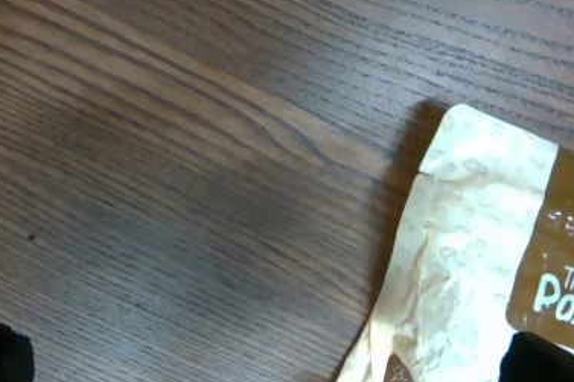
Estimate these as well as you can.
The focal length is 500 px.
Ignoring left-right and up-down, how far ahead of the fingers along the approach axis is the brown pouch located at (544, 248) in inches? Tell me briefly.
2.9 in more.
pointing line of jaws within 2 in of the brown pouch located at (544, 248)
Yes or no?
No.
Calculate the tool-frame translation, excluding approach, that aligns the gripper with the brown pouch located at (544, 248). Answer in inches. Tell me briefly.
It's 4.0 in to the right and 1.0 in down.
